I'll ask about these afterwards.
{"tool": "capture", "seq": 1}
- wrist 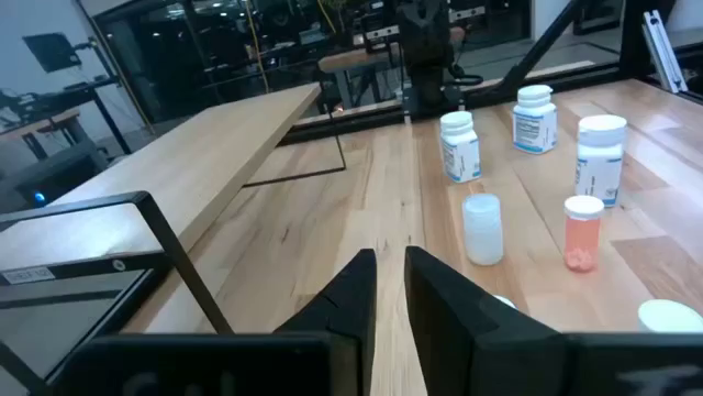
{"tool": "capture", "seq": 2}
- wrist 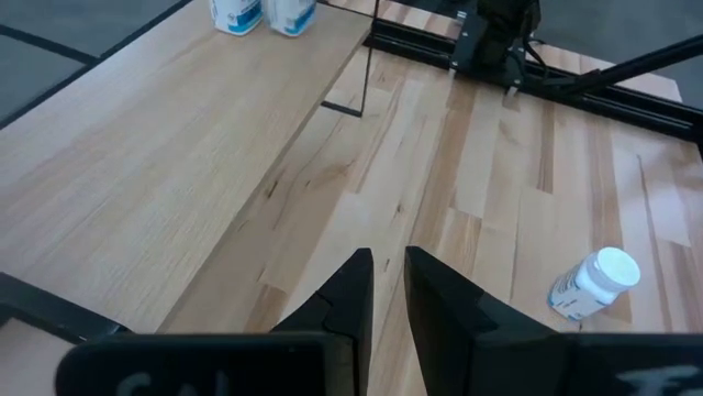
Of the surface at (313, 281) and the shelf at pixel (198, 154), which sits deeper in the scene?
the surface at (313, 281)
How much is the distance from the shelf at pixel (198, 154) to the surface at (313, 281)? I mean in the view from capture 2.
177 millimeters
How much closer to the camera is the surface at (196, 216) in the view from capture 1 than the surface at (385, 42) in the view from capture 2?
418 millimeters
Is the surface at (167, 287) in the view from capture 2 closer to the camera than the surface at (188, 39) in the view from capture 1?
yes
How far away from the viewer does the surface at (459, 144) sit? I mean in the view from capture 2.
521 millimeters
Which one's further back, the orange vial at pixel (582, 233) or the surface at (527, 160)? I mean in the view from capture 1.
the surface at (527, 160)
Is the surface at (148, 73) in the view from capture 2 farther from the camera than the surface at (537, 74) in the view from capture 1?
no
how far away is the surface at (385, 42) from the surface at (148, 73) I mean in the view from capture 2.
435 millimeters
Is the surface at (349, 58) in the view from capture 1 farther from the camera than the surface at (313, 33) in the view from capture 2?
yes
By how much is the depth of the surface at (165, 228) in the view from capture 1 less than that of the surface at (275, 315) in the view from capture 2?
162 millimeters
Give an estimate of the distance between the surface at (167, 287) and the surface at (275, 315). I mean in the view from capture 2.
158 millimeters
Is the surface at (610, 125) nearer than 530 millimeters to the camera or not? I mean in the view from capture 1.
yes
